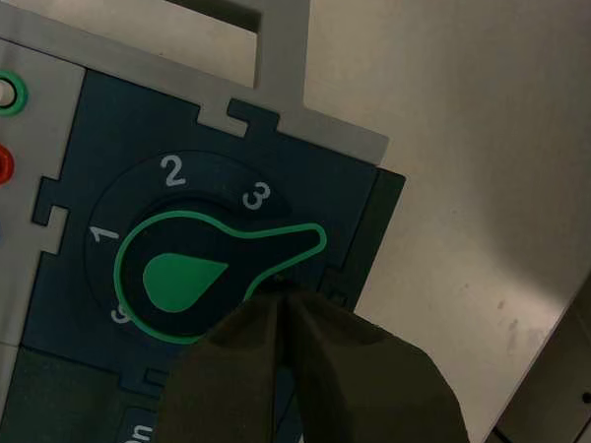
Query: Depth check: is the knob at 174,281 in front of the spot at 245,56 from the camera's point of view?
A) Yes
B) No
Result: A) Yes
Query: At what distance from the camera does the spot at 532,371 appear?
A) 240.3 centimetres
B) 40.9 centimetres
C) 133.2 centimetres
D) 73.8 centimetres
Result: B) 40.9 centimetres
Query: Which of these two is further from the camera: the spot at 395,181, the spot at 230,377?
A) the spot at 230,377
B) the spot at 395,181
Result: B) the spot at 395,181
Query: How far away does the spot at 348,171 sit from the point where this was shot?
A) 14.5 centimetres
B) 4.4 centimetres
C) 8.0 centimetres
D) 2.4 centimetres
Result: A) 14.5 centimetres
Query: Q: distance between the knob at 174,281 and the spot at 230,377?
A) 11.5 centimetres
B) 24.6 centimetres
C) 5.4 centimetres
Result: C) 5.4 centimetres
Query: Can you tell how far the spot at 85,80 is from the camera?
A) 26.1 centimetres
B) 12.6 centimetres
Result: B) 12.6 centimetres
